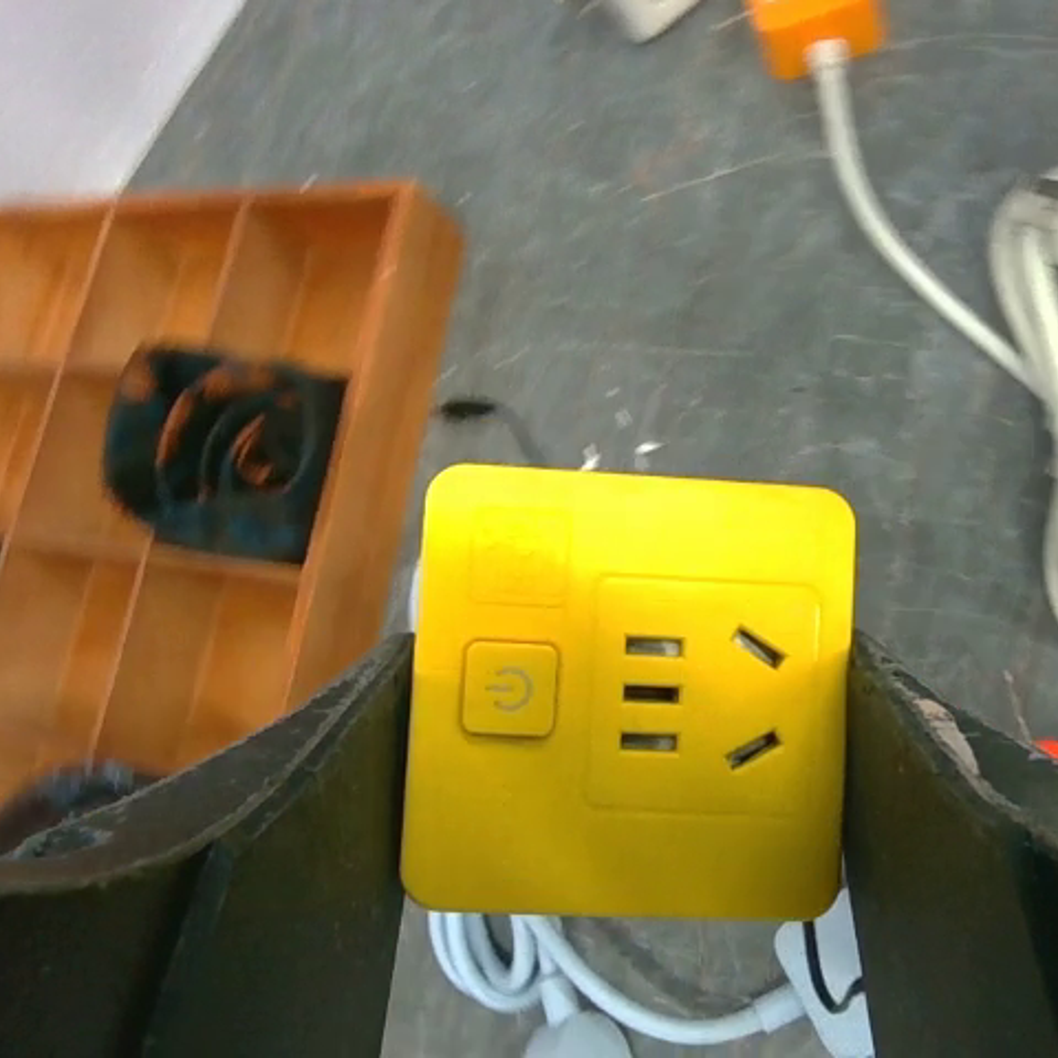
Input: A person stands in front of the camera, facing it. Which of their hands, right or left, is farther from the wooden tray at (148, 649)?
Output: left
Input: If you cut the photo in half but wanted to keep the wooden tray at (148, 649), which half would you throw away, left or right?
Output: right
